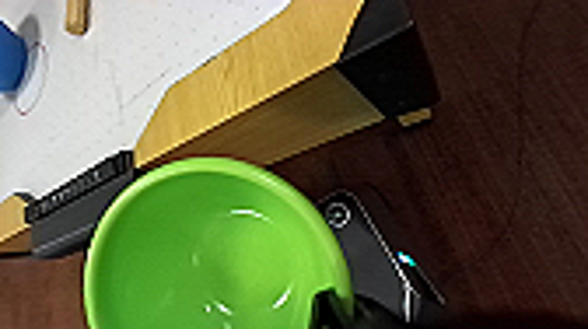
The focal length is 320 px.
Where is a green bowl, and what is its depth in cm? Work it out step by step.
Position in the image: (211, 253)
Edge pixels: (92, 243), (337, 243)
Span in the image = 337 − 92 = 245 px
Actual span ≈ 12.3 cm
Distance from the camera = focal length × actual span / span in the image = 320 × 12.3 / 245 = 16.1 cm
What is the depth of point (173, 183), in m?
0.162
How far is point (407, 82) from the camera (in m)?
0.243
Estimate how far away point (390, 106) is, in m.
0.278
